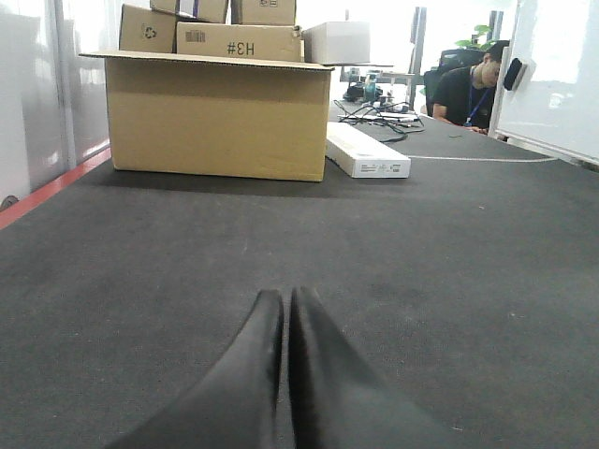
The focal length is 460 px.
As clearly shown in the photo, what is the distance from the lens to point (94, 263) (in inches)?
22.58

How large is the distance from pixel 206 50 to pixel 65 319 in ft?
2.177

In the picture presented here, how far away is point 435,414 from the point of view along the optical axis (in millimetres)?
357

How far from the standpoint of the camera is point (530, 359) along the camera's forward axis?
0.431 meters

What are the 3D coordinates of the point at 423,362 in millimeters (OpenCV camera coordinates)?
(122, 144, 418)

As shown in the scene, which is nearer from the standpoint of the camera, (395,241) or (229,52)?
(395,241)

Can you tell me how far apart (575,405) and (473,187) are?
0.705 m

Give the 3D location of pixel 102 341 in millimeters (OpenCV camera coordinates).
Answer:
(-168, 126, 423)

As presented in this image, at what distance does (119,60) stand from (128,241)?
43.5 centimetres

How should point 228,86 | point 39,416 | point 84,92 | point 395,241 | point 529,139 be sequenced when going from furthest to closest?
1. point 529,139
2. point 84,92
3. point 228,86
4. point 395,241
5. point 39,416

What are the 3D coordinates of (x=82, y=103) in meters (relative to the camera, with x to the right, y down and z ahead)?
(-0.490, -0.238, 1.119)

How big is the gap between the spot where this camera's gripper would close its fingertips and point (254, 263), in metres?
0.479

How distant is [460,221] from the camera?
2.641 ft

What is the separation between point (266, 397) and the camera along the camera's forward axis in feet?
0.234

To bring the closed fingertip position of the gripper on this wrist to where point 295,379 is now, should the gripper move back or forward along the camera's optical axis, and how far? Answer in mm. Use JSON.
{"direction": "back", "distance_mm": 19}

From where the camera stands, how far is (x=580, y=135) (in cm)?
135.0

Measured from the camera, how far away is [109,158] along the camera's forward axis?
1145 millimetres

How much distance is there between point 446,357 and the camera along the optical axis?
16.79 inches

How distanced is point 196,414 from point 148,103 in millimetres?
937

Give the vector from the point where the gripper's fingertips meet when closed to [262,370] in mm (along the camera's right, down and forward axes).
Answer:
(-5, -2, -42)

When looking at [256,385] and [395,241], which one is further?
[395,241]

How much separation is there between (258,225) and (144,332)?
0.316 metres

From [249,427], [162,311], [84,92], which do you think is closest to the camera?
[249,427]

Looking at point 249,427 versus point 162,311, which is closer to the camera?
point 249,427

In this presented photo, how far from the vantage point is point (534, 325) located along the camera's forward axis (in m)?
0.487

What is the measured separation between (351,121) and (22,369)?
178.9 cm

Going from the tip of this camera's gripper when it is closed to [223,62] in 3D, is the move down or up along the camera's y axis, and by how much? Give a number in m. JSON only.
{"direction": "up", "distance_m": 0.287}
